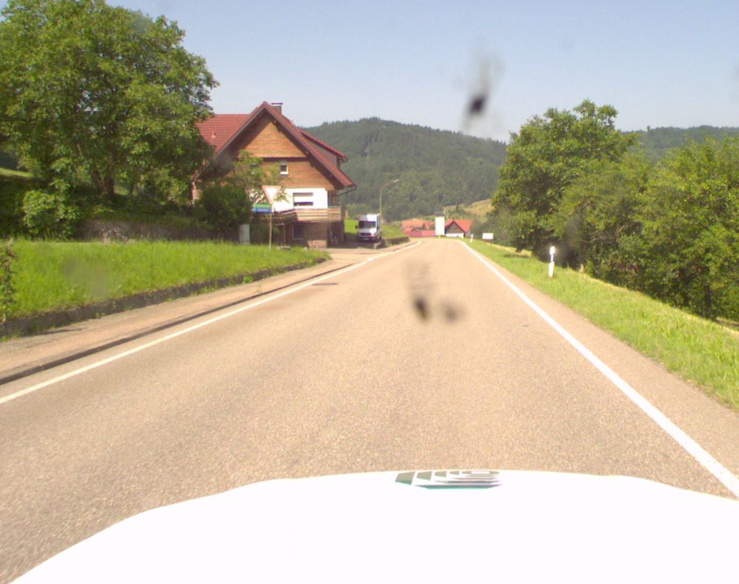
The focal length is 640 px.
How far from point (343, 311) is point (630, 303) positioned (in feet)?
18.2

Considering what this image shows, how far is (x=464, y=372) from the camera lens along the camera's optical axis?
693cm

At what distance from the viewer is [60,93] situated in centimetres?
2743

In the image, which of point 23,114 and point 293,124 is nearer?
point 23,114

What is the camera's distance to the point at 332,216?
52.2m

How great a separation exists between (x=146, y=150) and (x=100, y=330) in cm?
2391

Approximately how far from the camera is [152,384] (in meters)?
6.97

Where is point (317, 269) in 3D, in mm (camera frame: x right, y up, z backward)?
(-1935, 942, -26164)

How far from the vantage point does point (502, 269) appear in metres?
24.3

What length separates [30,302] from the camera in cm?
1052

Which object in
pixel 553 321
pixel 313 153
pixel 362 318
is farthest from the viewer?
pixel 313 153

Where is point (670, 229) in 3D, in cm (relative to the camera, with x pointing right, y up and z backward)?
(862, 174, -1724)

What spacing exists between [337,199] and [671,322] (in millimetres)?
55534

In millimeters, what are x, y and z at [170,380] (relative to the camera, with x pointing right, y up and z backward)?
(-2019, -887, -7059)

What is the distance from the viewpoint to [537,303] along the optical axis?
12847mm

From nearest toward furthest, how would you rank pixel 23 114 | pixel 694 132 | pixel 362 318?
1. pixel 362 318
2. pixel 694 132
3. pixel 23 114

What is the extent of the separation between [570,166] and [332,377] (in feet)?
86.4

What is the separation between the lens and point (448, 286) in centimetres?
1747

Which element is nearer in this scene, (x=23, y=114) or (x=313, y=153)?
(x=23, y=114)

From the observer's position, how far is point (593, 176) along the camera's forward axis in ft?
83.3

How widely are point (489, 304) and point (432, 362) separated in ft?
19.0

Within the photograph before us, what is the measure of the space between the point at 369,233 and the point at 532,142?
3036 centimetres

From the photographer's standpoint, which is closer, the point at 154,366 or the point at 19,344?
the point at 154,366
